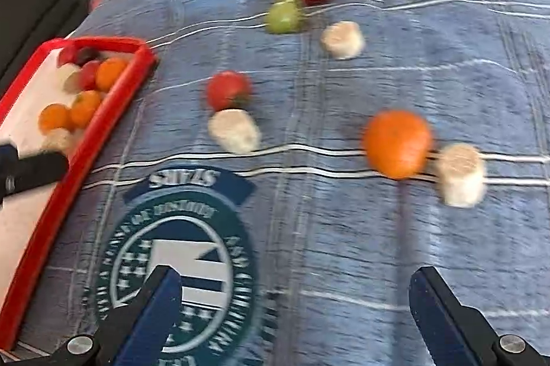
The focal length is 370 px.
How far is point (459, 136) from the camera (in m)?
0.19
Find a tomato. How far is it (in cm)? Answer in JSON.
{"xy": [229, 88], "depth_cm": 23.5}
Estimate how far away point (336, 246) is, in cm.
18.5
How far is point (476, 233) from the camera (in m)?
0.17
